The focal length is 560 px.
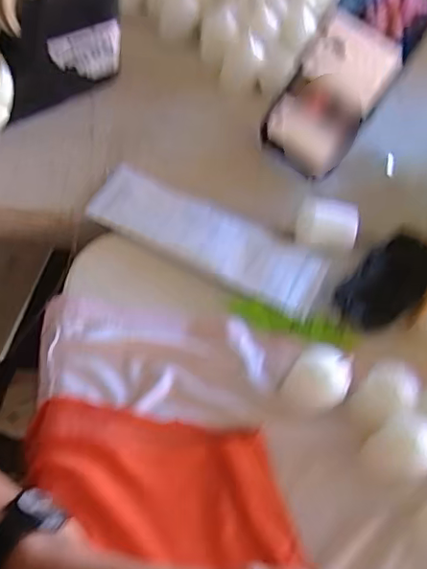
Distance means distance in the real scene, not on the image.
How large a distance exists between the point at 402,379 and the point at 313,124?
9.87 inches

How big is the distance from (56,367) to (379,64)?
352mm

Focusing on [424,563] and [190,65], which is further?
[190,65]

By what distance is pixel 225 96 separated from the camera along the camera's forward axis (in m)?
0.61

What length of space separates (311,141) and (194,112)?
0.418ft

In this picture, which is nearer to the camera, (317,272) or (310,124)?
(317,272)

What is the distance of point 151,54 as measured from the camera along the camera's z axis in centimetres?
62.9

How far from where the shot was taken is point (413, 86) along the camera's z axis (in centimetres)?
81.2

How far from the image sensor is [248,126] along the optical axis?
58.6 centimetres

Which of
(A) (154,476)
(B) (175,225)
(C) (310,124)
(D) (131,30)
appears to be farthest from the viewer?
(D) (131,30)

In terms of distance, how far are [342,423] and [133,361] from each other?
157 mm

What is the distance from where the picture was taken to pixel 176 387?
0.41m

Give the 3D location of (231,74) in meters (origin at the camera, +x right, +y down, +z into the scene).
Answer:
(0.014, -0.213, 0.618)

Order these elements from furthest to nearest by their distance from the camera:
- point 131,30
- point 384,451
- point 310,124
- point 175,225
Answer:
point 131,30, point 310,124, point 175,225, point 384,451

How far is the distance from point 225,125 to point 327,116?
0.10m

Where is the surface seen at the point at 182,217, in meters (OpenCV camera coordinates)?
(-0.029, -0.055, 0.493)

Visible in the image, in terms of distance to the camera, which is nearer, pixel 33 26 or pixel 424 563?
pixel 424 563

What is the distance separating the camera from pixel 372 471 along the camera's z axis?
0.41m

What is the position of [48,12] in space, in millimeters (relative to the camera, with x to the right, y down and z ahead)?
(-159, -254, 545)

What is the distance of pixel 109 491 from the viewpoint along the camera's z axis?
356mm

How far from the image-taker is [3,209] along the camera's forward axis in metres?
0.47

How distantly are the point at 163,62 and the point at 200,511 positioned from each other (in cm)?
47.1

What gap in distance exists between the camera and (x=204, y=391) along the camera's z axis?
0.41 m
